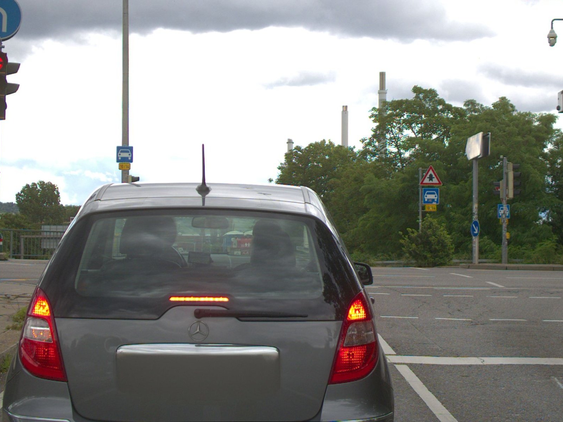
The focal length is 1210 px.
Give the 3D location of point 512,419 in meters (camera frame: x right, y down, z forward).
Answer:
(1.62, 1.45, 8.46)

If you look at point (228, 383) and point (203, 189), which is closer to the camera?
point (228, 383)

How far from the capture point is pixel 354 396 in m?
5.09

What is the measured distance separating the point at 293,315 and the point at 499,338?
8.71m

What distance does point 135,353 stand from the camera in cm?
505

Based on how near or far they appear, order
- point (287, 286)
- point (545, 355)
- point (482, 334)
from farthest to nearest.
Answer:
point (482, 334) → point (545, 355) → point (287, 286)

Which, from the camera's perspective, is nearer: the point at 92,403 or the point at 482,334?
the point at 92,403

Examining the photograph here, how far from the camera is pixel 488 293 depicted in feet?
67.3

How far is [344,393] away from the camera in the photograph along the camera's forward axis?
514cm

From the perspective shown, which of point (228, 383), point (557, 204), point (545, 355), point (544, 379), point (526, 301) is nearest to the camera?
point (228, 383)

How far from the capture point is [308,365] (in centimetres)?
507

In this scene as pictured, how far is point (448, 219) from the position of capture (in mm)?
55559

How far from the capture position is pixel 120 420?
199 inches

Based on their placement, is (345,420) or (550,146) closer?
(345,420)

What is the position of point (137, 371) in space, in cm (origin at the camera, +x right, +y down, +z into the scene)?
(-61, 67, 510)

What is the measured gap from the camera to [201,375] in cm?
508

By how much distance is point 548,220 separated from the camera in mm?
61400

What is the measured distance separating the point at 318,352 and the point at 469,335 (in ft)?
29.7

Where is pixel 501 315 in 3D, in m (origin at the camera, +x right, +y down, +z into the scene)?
(3.00, 1.42, 16.50)

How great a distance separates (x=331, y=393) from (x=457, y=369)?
625cm

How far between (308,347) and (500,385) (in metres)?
5.24

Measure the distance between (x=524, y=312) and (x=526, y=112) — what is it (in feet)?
150

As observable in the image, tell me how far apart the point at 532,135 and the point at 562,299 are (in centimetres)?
3848
